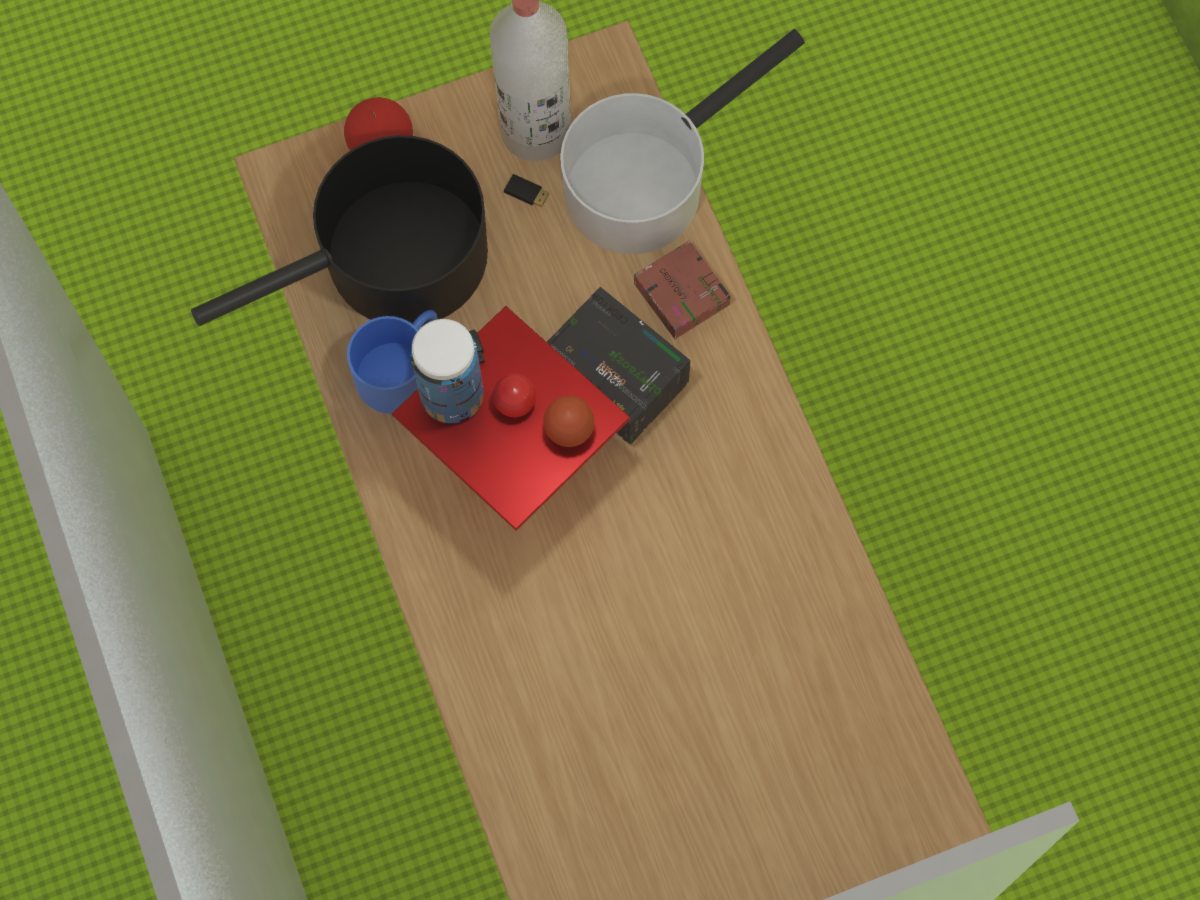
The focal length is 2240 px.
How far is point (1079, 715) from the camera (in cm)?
327.9
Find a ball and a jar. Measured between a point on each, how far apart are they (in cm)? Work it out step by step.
Ball: at (568, 421), depth ≈ 245.1 cm
Jar: at (447, 371), depth ≈ 237.6 cm
Offset across the image ≈ 13.7 cm
Depth offset = 245.1 - 237.6 = 7.5 cm
Straight-line distance = sqrt(offset across the image^2 + depth offset^2) = sqrt(13.7^2 + 7.5^2) = 15.6 cm
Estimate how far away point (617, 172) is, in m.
2.748
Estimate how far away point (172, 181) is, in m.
3.583
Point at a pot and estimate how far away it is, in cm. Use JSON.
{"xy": [388, 234], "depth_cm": 272.4}
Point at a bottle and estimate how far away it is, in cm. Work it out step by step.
Position in the image: (531, 78)
Edges: (495, 82), (568, 78)
Apparent span = sqrt((568 - 495)^2 + (82 - 78)^2) = 73 px
Actual span ≈ 8.4 cm
Depth = focal length * actual span / apparent span = 2240 * 8.4 / 73 = 257.8 cm
